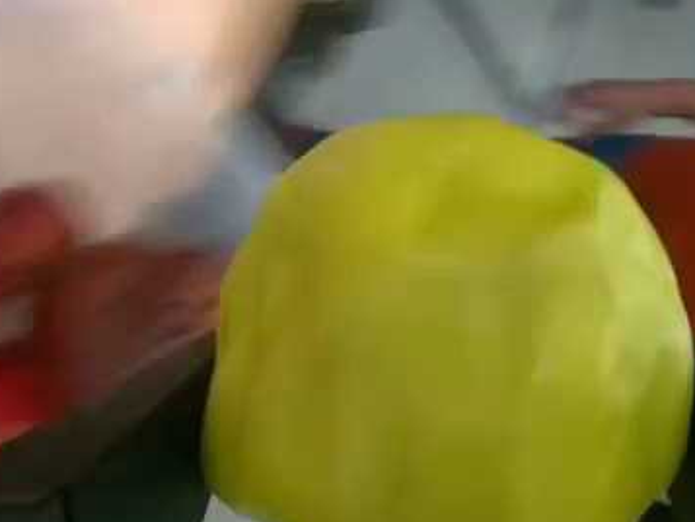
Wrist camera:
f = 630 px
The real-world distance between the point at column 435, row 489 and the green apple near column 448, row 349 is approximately 17 mm.
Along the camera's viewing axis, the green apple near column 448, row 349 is 75 mm out.
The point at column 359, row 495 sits 79 mm from the camera.
